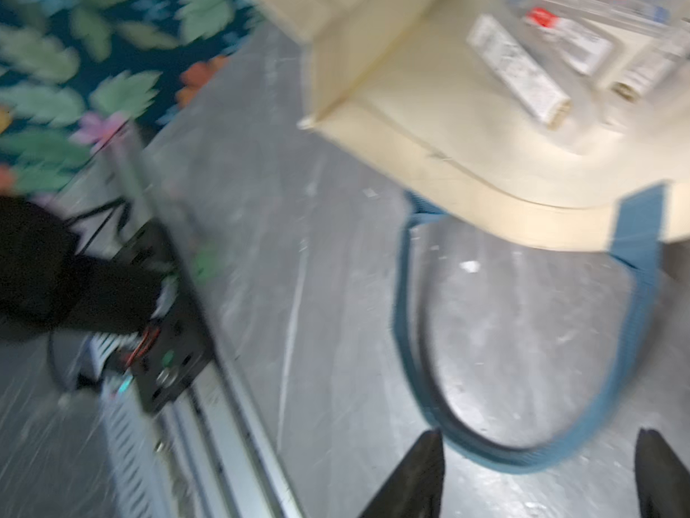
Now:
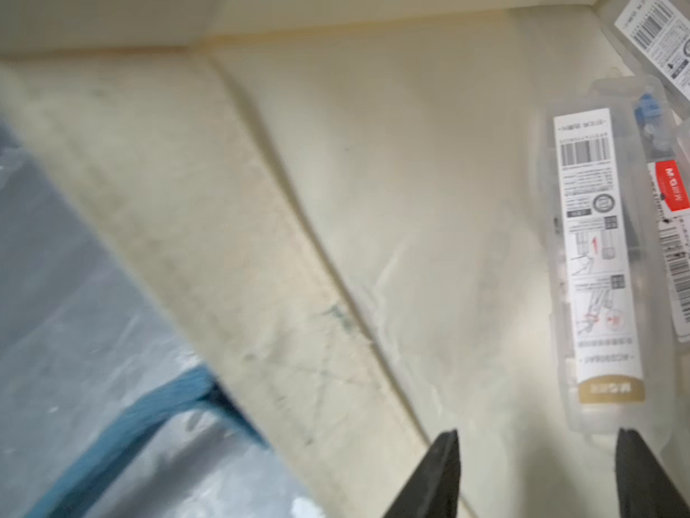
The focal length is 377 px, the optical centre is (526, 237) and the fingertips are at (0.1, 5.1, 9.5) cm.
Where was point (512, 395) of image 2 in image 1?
[529, 159]
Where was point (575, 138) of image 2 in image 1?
[480, 37]
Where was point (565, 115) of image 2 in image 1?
[470, 33]
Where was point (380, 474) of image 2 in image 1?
[489, 207]
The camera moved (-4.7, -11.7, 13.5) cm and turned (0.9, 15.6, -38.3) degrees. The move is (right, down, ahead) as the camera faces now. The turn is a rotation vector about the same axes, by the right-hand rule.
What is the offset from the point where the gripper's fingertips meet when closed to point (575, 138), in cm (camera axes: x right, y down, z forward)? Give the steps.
In image 1: (480, 37)
Lens distortion: small, but non-square pixels can throw off triangulation
Depth ~ 15.3 cm
Right of the camera ~ 2.0 cm
Down from the camera ~ -3.8 cm
From the fingertips = (right, down, depth) - fingertips = (2.0, -3.8, 15.3) - (0.1, 5.1, 9.5) = (1.9, -8.9, 5.8) cm
Is that point where the fingertips would close? no
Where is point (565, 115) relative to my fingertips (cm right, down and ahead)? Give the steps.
In image 1: (470, 33)
Lens distortion: small, but non-square pixels can throw off triangulation
Depth ~ 15.7 cm
Right of the camera ~ 1.6 cm
Down from the camera ~ -4.8 cm
From the fingertips = (right, down, depth) - fingertips = (1.6, -4.8, 15.7) - (0.1, 5.1, 9.5) = (1.5, -9.9, 6.2) cm
Is that point where the fingertips would close? no
